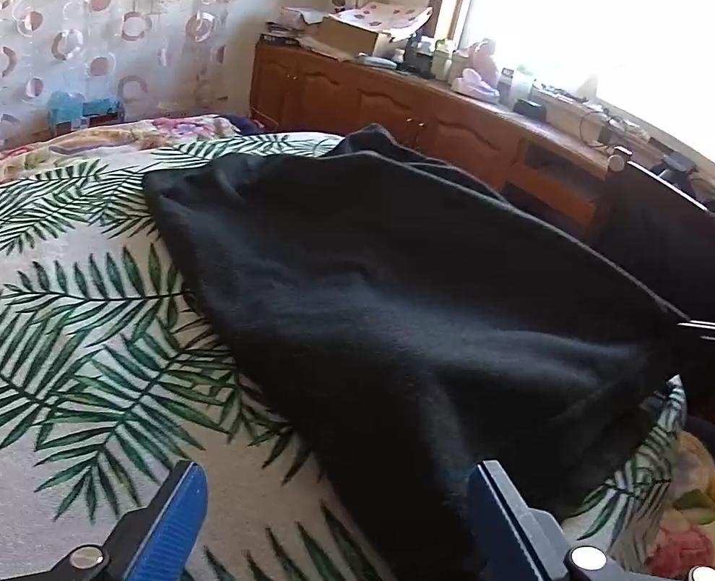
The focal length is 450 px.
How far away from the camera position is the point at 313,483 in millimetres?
155

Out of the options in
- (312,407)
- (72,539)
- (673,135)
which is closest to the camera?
(72,539)

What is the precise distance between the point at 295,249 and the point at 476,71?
1.547m

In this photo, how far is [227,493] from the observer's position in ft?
0.470

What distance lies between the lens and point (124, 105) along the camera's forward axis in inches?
67.06

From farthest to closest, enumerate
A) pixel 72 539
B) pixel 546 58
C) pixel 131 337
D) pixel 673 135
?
pixel 546 58, pixel 673 135, pixel 131 337, pixel 72 539

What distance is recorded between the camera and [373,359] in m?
0.173

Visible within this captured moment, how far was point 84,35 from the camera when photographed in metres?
1.413

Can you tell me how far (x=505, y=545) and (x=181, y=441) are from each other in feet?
0.414

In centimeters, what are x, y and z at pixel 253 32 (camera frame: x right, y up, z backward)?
(-49.1, 132.0, -194.1)

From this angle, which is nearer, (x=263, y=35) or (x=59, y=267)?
(x=59, y=267)

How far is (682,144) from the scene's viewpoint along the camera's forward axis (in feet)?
3.973

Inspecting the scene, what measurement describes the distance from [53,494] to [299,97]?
2.004 m

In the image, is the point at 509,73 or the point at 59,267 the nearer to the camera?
the point at 59,267

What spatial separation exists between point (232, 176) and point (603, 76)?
1.668 meters

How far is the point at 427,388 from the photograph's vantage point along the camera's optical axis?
162mm

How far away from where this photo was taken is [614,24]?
1.272 meters

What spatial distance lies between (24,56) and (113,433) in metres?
1.993

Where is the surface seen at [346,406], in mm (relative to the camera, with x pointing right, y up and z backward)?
(-4, -44, -165)

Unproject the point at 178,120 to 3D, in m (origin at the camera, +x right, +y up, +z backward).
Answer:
(-0.563, 0.570, -1.298)

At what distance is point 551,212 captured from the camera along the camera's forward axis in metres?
1.266

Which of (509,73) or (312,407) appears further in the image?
(509,73)

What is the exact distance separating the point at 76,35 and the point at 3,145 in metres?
0.557
